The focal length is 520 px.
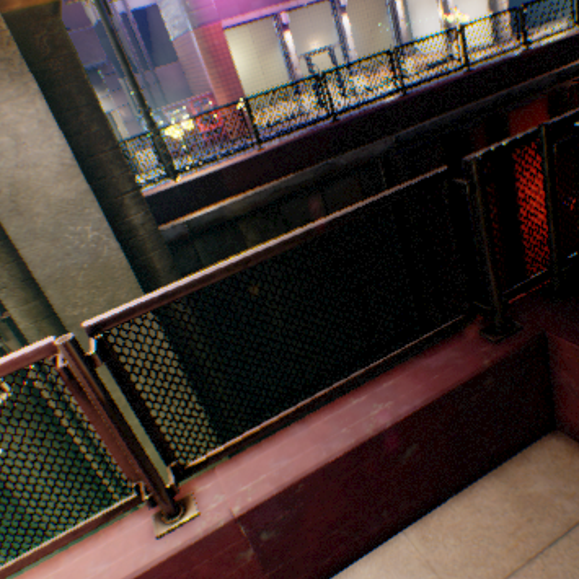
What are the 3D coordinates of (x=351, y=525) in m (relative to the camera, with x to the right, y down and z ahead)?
(0.43, 1.58, 3.39)

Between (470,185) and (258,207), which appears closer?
(470,185)

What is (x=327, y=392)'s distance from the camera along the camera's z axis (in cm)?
350

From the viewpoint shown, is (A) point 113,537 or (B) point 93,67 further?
(B) point 93,67

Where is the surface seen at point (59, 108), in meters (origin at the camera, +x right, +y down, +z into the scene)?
(-3.81, -3.04, 9.46)

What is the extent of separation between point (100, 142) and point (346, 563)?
8603mm

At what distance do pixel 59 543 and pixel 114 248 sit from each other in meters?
7.49

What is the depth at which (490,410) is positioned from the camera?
11.6ft

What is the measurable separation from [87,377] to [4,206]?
7.75 metres

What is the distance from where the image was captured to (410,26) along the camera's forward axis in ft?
107

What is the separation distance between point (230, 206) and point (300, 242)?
1031cm

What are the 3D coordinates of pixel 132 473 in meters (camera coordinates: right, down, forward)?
(-0.90, 1.09, 3.17)

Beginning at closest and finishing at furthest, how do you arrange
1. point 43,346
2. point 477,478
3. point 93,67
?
point 43,346 < point 477,478 < point 93,67

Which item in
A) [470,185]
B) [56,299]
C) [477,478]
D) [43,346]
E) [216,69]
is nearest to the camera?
[43,346]

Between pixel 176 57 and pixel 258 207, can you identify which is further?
pixel 176 57

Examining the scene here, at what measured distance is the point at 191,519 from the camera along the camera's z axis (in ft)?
10.1

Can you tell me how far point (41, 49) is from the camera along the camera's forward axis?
9.14 metres

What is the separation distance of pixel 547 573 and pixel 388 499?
1.05 m

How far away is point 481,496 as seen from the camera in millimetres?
3587

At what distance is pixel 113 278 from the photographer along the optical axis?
10.2 meters

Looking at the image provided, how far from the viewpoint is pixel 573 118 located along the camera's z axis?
11.6 feet

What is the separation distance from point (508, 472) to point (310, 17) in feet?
104

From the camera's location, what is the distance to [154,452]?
38.0 feet
